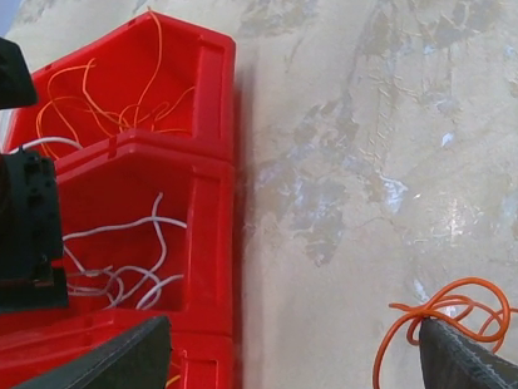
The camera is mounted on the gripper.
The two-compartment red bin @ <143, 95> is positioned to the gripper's left.
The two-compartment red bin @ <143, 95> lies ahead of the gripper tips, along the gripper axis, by 29 centimetres.
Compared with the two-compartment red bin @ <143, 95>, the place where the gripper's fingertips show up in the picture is lower.
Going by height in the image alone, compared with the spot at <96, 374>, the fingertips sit higher.
